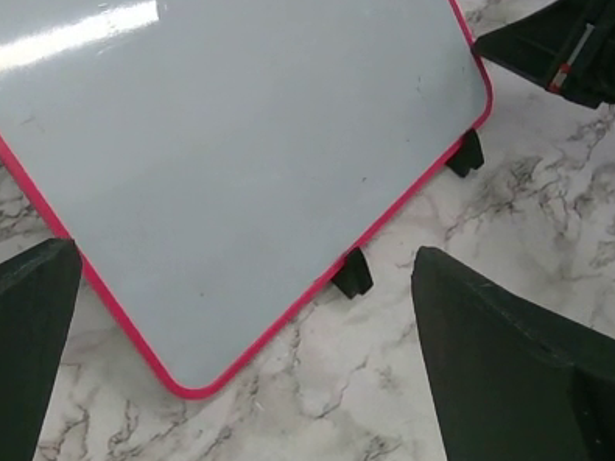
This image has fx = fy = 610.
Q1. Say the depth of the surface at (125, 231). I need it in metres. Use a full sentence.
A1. Measured from the camera, the surface at (125, 231) is 0.312 m away.

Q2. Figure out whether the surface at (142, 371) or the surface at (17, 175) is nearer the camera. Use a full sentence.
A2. In this photo, of the surface at (17, 175) and the surface at (142, 371), the one closer to the camera is the surface at (17, 175).

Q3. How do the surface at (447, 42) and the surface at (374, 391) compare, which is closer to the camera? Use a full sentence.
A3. Between the surface at (447, 42) and the surface at (374, 391), the one more in the foreground is the surface at (374, 391).

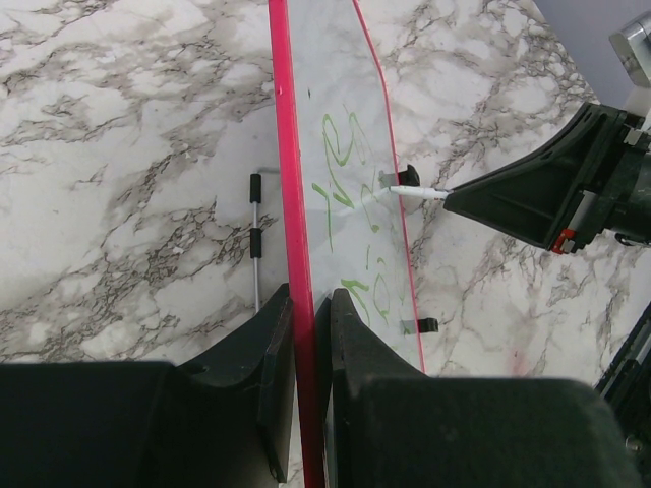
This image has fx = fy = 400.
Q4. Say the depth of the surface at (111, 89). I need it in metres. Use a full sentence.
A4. Measured from the camera, the surface at (111, 89) is 0.339 m away.

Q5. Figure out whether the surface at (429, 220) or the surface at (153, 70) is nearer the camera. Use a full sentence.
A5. In this photo, of the surface at (153, 70) and the surface at (429, 220), the one closer to the camera is the surface at (153, 70).

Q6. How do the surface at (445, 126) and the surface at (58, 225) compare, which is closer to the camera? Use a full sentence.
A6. Between the surface at (445, 126) and the surface at (58, 225), the one more in the foreground is the surface at (58, 225).

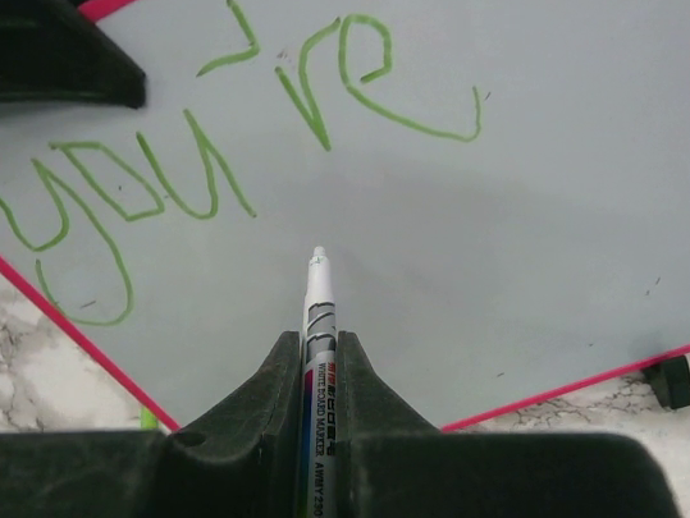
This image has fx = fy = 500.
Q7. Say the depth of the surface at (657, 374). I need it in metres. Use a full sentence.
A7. Measured from the camera, the surface at (657, 374) is 0.288 m away.

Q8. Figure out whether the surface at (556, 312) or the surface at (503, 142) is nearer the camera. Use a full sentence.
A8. In this photo, of the surface at (503, 142) and the surface at (556, 312), the one closer to the camera is the surface at (503, 142).

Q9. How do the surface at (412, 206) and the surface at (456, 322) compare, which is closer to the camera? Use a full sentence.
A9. Between the surface at (412, 206) and the surface at (456, 322), the one more in the foreground is the surface at (412, 206).

